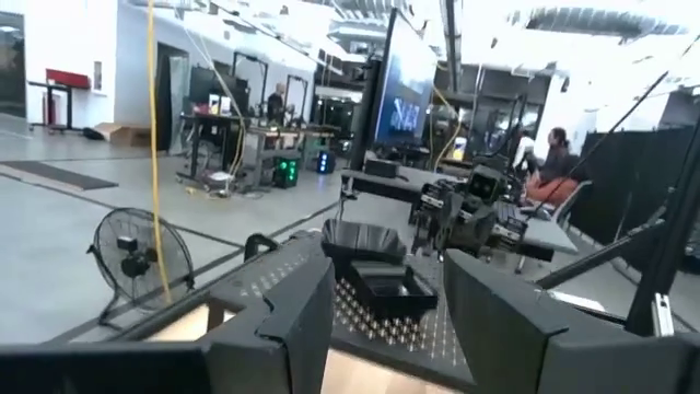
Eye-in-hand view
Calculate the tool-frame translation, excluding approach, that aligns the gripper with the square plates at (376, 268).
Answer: You'd move 1 cm to the right and 12 cm down.
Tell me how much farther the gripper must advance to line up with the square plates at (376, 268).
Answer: 19 cm more.
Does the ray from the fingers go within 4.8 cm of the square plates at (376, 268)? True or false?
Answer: False.
